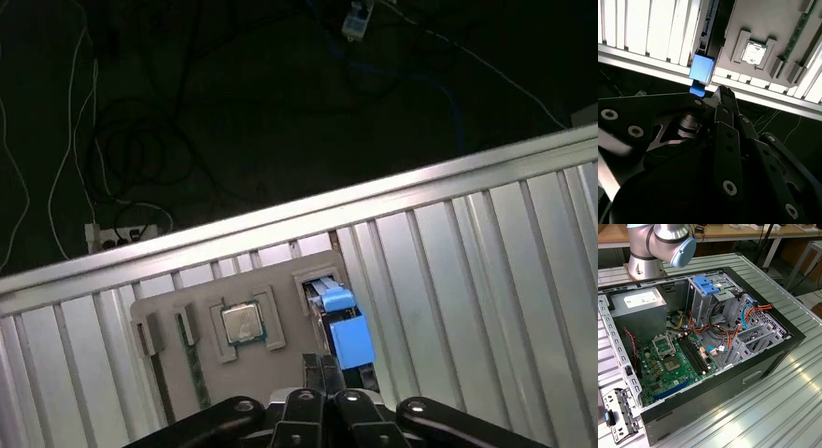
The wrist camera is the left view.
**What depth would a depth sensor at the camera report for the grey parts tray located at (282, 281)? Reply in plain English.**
The z-distance from the camera to the grey parts tray located at (282, 281) is 14.0 inches.

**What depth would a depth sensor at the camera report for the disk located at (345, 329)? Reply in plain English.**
The z-distance from the camera to the disk located at (345, 329) is 8.0 inches.

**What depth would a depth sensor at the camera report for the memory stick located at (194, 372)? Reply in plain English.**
The z-distance from the camera to the memory stick located at (194, 372) is 13.1 inches.

